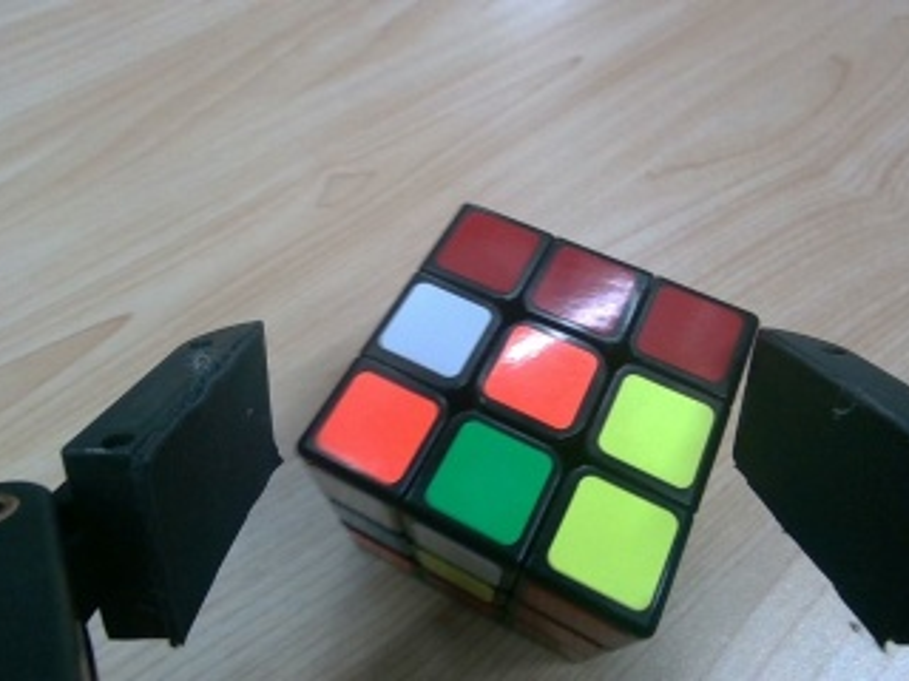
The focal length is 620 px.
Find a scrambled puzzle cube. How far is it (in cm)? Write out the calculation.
Pixel: (509, 446)
Endpoints: (356, 363), (697, 499)
Apparent span = sqrt((697 - 356)^2 + (499 - 363)^2) = 367 px
True span: about 5.4 cm
Depth = focal length * true span / apparent span = 620 * 5.4 / 367 = 9.1 cm
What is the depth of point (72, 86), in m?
0.223
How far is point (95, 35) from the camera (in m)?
0.239
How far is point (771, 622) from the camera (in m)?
0.129
